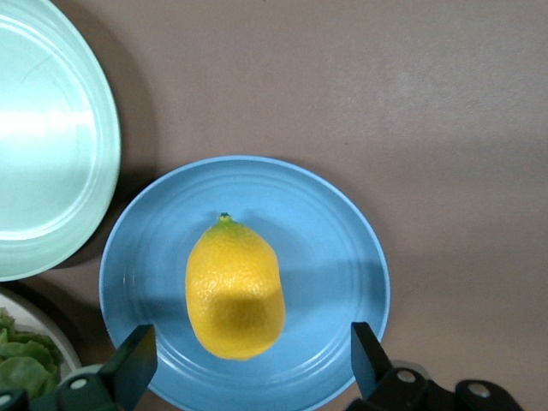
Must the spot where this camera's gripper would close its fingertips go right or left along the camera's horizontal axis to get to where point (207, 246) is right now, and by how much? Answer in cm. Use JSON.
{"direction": "left", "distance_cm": 3.0}

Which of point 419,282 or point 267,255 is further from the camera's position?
point 419,282

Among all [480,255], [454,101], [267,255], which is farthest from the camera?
[480,255]

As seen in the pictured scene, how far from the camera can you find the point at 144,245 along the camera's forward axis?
0.233 metres

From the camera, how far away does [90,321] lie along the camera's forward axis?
26.2cm

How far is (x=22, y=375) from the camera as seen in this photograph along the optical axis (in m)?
0.239

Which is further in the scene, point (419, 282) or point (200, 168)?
point (419, 282)

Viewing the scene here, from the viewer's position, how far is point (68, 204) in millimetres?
233

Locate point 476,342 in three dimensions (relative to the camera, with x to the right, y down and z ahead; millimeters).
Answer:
(156, 105, 255)

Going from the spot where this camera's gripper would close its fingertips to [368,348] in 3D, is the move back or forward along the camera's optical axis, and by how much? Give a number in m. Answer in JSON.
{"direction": "back", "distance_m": 0.040}

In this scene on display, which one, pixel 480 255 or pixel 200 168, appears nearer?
pixel 200 168

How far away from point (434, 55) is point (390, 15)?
38 mm

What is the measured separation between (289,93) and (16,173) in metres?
0.199

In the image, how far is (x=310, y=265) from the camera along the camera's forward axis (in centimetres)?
23.7

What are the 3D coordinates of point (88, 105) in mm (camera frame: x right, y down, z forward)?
(-124, -67, 217)

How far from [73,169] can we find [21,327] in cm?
13.3

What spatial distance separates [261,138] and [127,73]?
10.0cm

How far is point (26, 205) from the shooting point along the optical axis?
23.5cm

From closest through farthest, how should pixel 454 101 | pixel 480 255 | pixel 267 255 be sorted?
pixel 267 255
pixel 454 101
pixel 480 255

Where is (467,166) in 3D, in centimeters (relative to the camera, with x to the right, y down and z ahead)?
(13.4, -2.8, 22.9)

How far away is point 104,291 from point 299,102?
0.184 m

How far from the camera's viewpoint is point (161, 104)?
225 mm

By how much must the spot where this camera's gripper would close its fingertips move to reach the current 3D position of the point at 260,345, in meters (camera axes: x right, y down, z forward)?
(0.002, 0.021, 0.029)

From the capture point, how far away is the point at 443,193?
234mm

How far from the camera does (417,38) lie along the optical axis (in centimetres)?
21.4

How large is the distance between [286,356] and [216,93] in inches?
7.77

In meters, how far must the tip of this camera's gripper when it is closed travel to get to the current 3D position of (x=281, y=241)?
0.081
